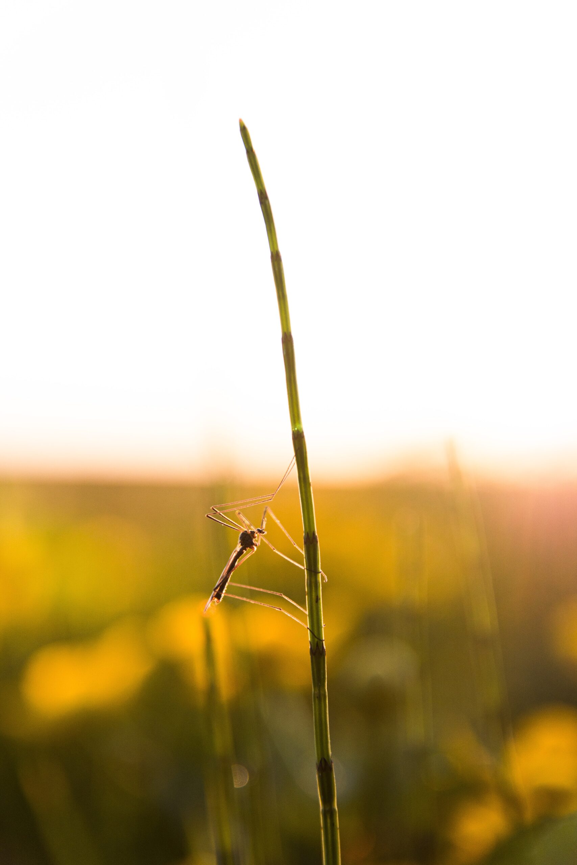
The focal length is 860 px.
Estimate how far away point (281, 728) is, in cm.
20.2
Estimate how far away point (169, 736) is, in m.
0.229
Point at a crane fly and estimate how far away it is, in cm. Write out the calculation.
Location: (251, 547)
Opposite edges: (251, 498), (253, 602)
Apparent span = √((253 - 251)² + (602 - 498)²) = 104 px
Actual span ≈ 1.9 cm
Distance from the camera = focal length · actual span / apparent span = 860 · 1.9 / 104 = 15.7 cm
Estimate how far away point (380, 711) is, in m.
0.201
